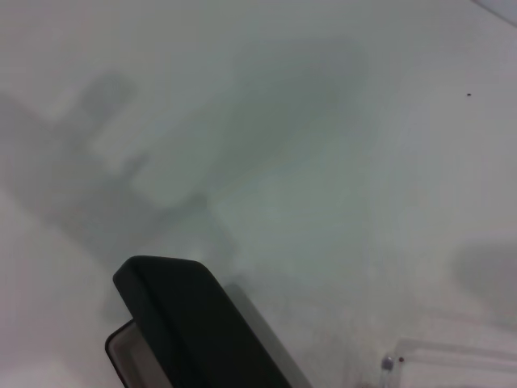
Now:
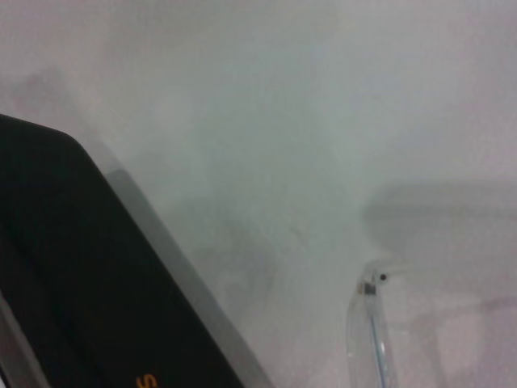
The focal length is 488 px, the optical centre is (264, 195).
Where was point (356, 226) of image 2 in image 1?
[429, 327]
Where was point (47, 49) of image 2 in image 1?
[183, 184]
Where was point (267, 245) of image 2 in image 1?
[356, 341]
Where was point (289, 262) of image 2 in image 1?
[375, 356]
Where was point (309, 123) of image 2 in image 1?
[386, 239]
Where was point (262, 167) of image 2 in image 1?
[349, 276]
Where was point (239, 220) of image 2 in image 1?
[333, 320]
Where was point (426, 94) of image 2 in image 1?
[482, 214]
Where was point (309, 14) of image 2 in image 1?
[382, 149]
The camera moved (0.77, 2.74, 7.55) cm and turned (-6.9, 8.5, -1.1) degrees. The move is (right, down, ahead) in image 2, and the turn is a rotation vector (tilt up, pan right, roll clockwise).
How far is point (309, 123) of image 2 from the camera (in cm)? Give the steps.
Match in image 1: (386, 239)
Lens distortion: small
With the camera's turn undone = (386, 239) rotated by (6.9, -8.5, 1.1) degrees = (311, 181)
Parallax in y = 181 − 123 = 58 px
Pixels from centre = 181 − 195 = -14 px
Depth = (focal length × move down − pixels from centre × move ahead) / parallax = (488 × 2.74 − (-14) × 7.55) / 58 = (1337.12 − (-105.7)) / 58 = 1442.82 / 58 = 24.9 cm
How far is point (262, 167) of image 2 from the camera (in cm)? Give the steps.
Match in image 1: (349, 276)
Lens distortion: small
With the camera's turn undone = (349, 276) rotated by (6.9, -8.5, 1.1) degrees = (274, 217)
Parallax in y = 217 − 167 = 50 px
Pixels from centre = 217 − 195 = 22 px
Depth = (focal length × move down − pixels from centre × move ahead) / parallax = (488 × 2.74 − 22 × 7.55) / 50 = (1337.12 − 166.1) / 50 = 1171.02 / 50 = 23.4 cm
